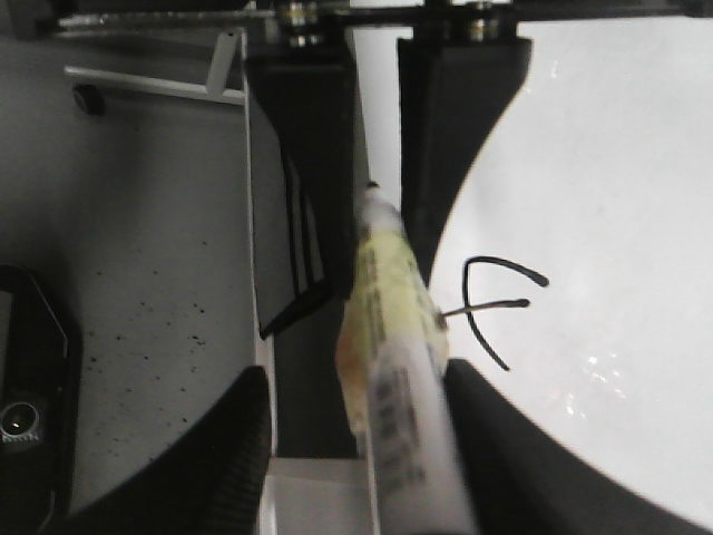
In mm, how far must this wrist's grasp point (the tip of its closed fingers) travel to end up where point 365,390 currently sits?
7

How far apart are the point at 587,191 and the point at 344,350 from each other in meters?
0.193

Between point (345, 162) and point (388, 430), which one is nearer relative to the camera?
point (388, 430)

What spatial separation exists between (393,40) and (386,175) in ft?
0.298

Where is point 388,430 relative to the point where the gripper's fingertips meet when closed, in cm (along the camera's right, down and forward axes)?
(0.4, -0.1, -2.0)

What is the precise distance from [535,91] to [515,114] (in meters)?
0.015

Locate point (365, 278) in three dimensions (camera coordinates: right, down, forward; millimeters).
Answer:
(1, 5, 129)

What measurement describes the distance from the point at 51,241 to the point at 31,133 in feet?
0.776

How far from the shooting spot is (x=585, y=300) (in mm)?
263

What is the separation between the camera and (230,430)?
0.279ft

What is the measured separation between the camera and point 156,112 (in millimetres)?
1208

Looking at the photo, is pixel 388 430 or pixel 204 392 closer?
pixel 388 430

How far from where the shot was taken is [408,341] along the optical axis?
11.3 centimetres

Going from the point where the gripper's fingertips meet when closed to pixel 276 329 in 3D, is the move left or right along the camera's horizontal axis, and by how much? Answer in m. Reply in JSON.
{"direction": "left", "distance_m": 0.100}

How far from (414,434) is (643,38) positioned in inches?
10.37

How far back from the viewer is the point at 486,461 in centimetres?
8.6

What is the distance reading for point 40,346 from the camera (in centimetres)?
86.7

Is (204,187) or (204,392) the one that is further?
(204,187)

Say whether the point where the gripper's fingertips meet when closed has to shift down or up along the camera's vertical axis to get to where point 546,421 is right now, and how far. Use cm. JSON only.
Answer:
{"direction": "down", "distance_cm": 4.7}

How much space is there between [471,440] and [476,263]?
0.676ft

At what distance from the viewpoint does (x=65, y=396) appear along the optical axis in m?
0.897

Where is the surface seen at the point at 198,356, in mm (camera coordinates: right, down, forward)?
(-316, 196, 1068)

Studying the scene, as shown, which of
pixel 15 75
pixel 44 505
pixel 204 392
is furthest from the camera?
pixel 15 75

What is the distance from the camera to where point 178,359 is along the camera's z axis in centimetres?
105.2

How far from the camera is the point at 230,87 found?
1.193 m

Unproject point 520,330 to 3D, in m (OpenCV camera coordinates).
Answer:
(0.080, 0.037, 0.274)

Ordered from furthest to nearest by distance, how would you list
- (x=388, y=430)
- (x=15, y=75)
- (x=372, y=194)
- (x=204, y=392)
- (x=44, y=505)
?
(x=15, y=75), (x=204, y=392), (x=44, y=505), (x=372, y=194), (x=388, y=430)
